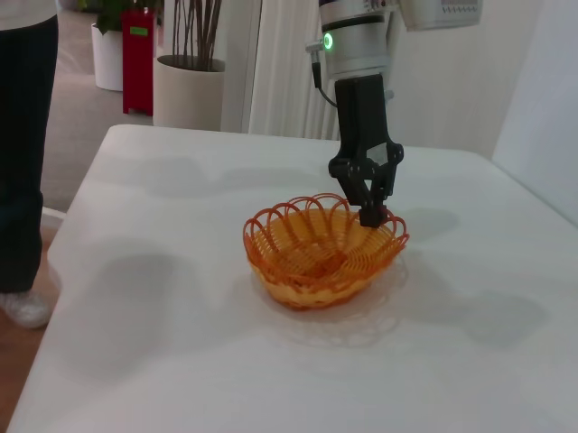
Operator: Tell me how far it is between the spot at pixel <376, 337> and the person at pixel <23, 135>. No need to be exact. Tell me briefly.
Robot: Straight line: 111 centimeters.
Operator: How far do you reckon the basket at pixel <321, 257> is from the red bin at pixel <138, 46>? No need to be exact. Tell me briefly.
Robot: The distance is about 233 centimeters.
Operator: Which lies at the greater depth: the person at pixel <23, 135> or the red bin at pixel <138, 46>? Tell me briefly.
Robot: That's the red bin.
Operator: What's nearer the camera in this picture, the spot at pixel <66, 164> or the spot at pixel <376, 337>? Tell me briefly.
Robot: The closer one is the spot at pixel <376, 337>.
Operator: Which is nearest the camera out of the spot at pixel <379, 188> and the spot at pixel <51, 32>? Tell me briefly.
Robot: The spot at pixel <379, 188>.
